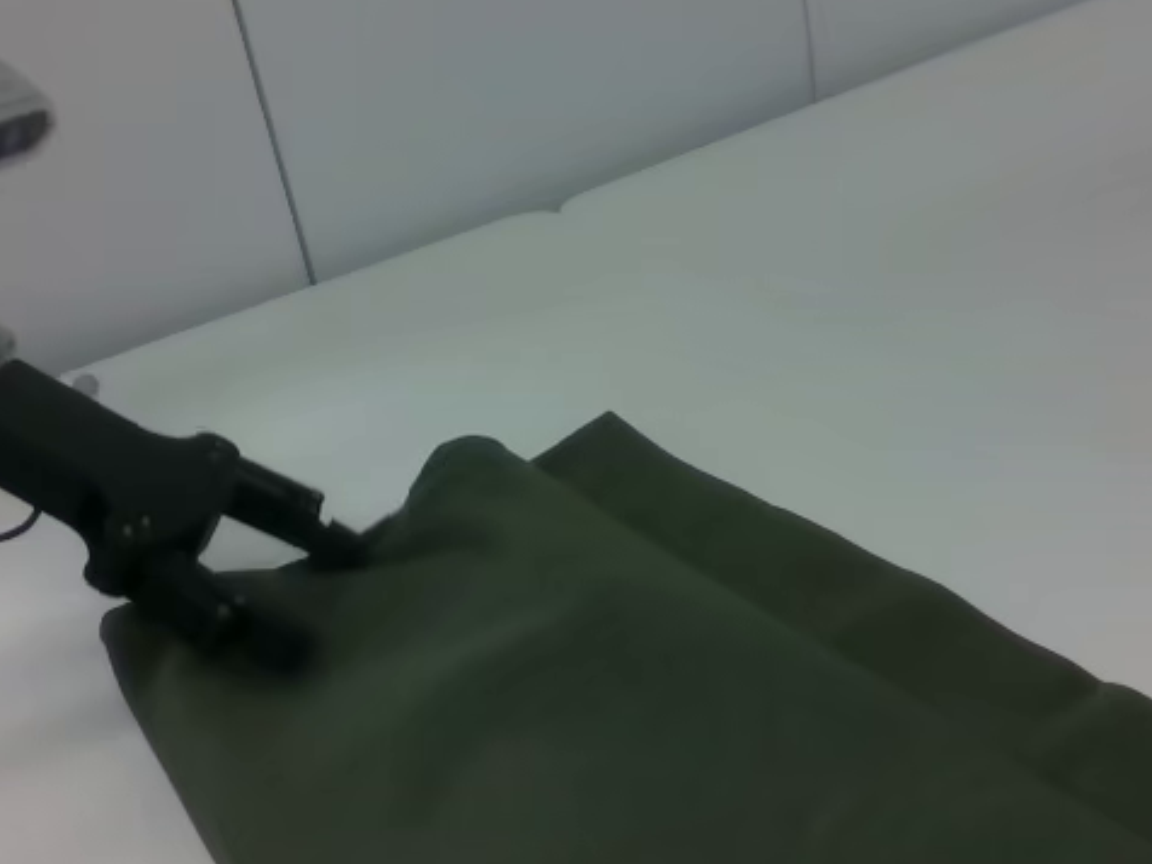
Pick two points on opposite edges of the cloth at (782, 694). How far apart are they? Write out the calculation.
True size ≈ 32.4 cm
Edge pixels: (127, 694), (1136, 694)
Size in pixels = 1136 - 127 = 1009 px
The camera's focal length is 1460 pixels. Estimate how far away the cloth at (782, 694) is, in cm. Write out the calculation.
Depth = focal length · true size / size in pixels = 1460 · 32.4 / 1009 = 46.9 cm
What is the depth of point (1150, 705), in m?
0.41
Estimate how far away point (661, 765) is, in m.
0.43
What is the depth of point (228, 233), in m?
0.88
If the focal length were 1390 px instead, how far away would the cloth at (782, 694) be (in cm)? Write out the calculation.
Depth = focal length · true size / size in pixels = 1390 · 32.4 / 1009 = 44.6 cm
